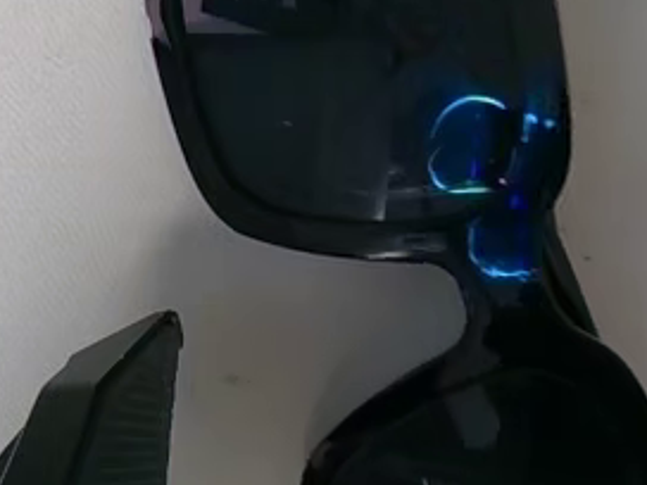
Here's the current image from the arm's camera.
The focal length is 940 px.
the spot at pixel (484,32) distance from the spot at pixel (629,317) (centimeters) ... 5.0
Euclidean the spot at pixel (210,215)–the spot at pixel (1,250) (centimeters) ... 3.0
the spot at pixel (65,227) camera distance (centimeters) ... 13.8
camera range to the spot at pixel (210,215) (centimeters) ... 13.9
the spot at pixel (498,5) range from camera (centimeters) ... 12.6
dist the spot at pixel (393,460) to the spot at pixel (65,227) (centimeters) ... 5.8
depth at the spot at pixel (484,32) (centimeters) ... 12.6
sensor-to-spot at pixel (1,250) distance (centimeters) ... 13.7
